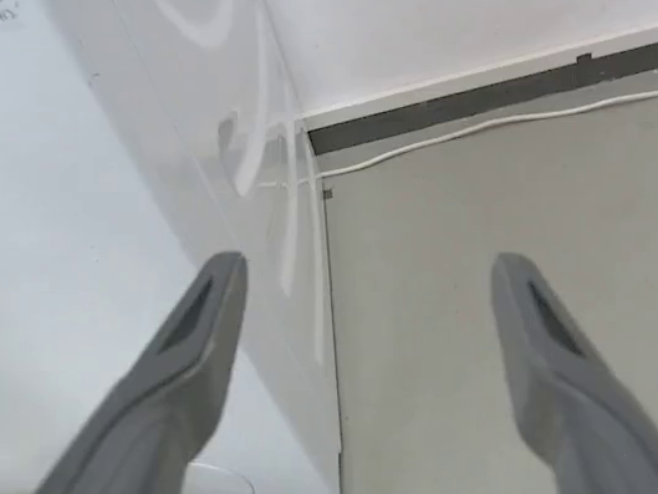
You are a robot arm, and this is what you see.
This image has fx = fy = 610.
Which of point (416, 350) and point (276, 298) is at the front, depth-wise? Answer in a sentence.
I'd say point (276, 298).
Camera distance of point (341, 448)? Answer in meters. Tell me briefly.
Approximately 0.572m.
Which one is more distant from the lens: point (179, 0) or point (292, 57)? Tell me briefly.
Point (292, 57), I'd say.
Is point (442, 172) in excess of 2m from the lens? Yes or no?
No.
